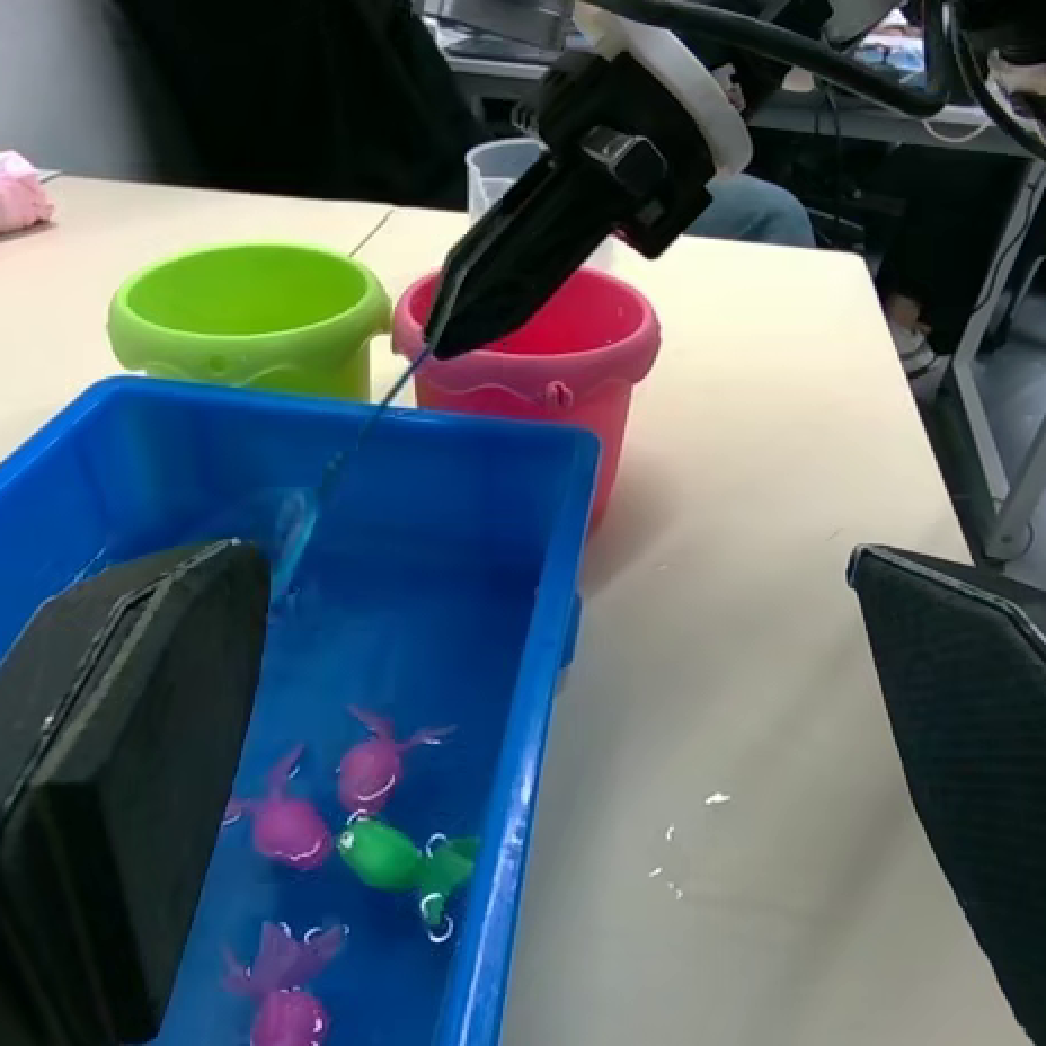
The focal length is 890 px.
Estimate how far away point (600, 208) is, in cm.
25.6
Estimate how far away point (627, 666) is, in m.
0.34
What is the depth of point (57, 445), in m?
0.30
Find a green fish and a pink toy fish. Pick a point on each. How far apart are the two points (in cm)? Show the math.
Green fish: at (382, 855), depth ~ 23.8 cm
Pink toy fish: at (291, 832), depth ~ 25.2 cm
Difference across the image ~ 2.8 cm
Depth difference = 25.2 - 23.8 = 1.4 cm
Distance = sqrt(difference across the image**2 + depth difference**2) = sqrt(2.8**2 + 1.4**2) = 3.1 cm
